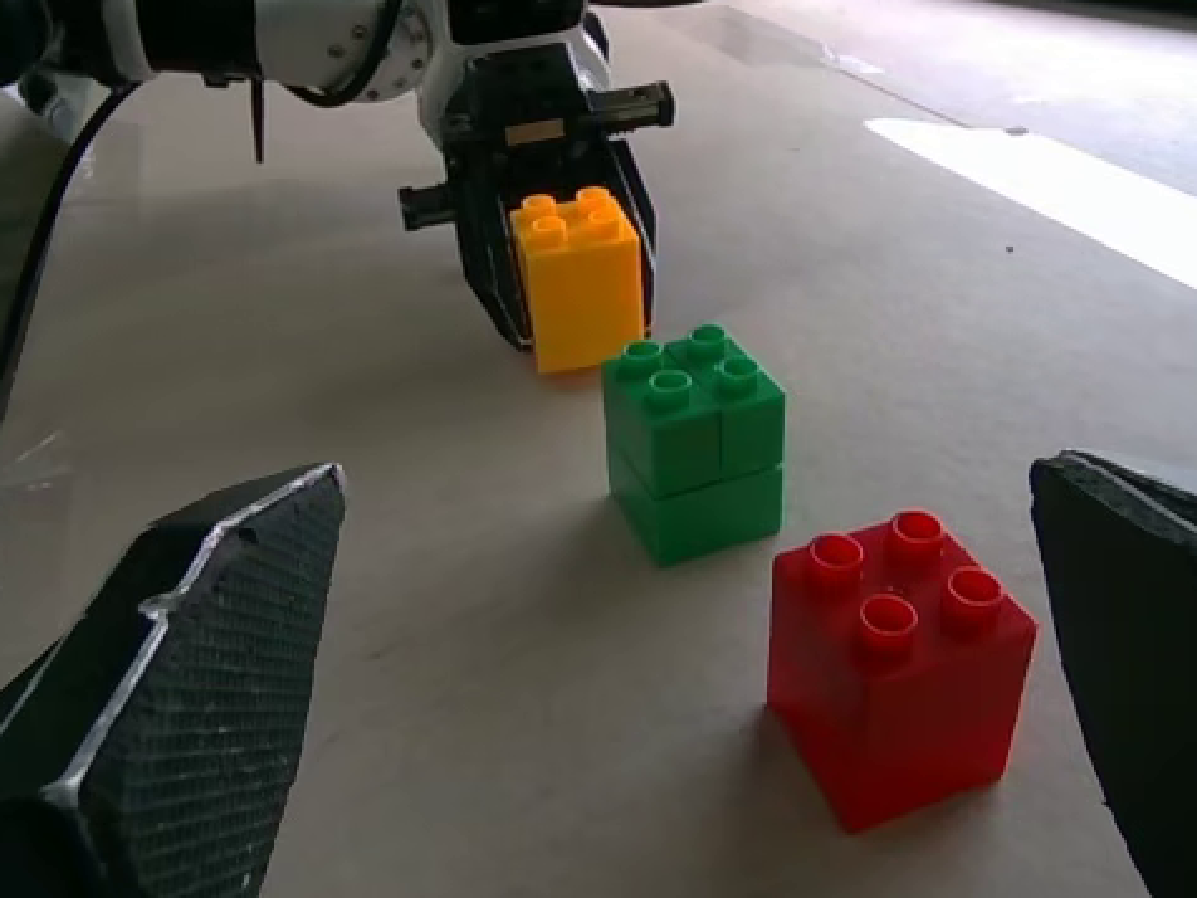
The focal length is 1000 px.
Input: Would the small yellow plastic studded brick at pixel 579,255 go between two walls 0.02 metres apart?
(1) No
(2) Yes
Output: (1)
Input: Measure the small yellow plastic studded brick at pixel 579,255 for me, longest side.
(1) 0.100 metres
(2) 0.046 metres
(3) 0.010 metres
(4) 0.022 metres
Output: (2)
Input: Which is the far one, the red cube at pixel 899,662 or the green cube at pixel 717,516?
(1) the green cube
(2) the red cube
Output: (1)
